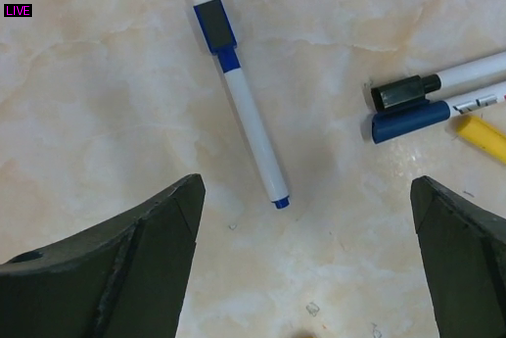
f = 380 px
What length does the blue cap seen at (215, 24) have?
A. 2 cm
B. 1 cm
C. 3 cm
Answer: C
